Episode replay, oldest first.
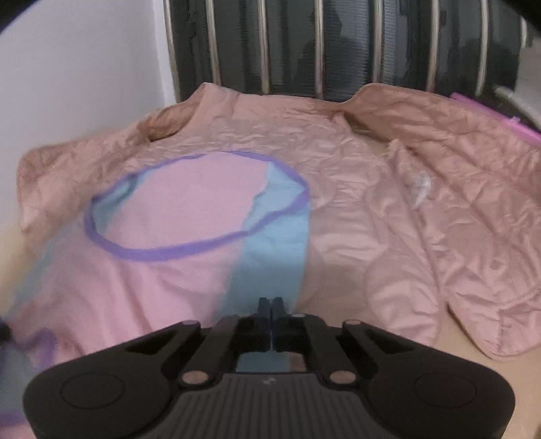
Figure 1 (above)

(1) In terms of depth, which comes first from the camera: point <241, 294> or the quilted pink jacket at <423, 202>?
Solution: point <241, 294>
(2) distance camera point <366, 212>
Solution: about 245 millimeters
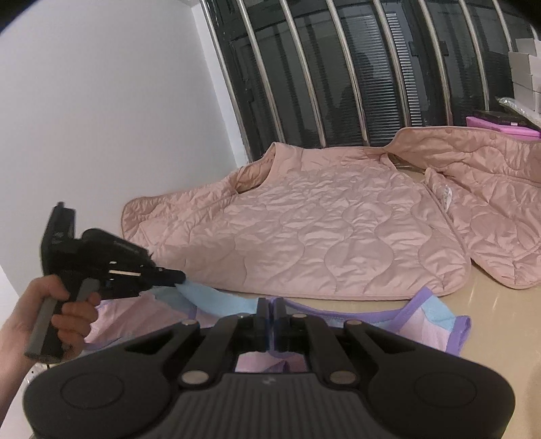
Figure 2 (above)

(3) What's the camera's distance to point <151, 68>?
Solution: about 581 millimeters
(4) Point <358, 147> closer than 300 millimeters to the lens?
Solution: no
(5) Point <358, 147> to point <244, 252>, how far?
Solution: about 482 millimeters
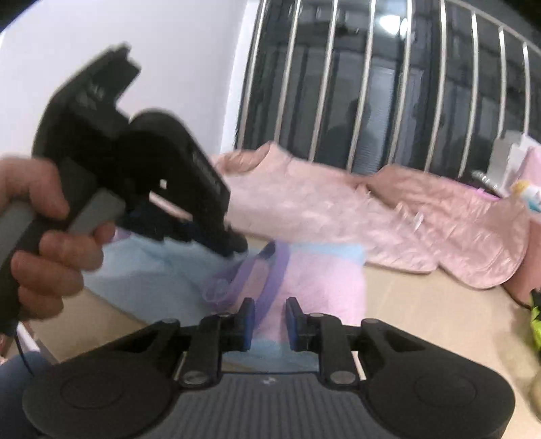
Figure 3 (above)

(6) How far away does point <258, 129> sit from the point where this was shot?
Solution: about 933 millimeters
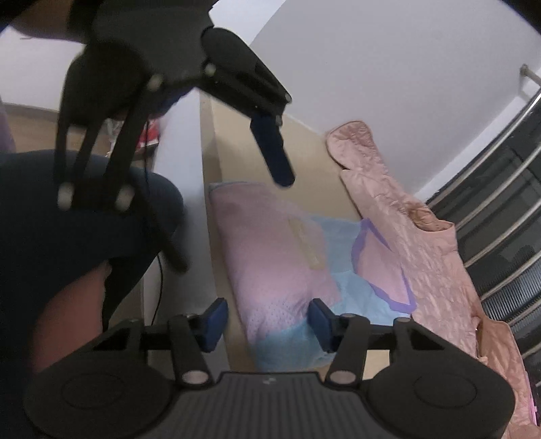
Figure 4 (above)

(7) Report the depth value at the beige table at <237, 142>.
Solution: about 317 millimeters
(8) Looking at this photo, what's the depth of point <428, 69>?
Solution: about 470 millimeters
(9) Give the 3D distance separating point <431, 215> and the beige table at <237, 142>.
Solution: about 664 millimeters
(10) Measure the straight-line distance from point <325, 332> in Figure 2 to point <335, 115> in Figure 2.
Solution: about 788 millimeters
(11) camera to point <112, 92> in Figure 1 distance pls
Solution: about 502 millimeters
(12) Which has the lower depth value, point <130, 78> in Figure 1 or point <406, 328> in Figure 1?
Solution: point <406, 328> in Figure 1
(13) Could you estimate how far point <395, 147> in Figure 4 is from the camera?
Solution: about 721 millimeters
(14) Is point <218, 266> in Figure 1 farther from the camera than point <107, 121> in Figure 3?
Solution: yes
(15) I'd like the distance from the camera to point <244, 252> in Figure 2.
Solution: about 387 millimeters
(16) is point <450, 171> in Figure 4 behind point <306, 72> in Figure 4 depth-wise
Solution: yes
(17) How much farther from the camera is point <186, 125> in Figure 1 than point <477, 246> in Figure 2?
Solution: 267 millimeters
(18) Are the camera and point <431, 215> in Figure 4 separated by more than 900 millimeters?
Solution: no
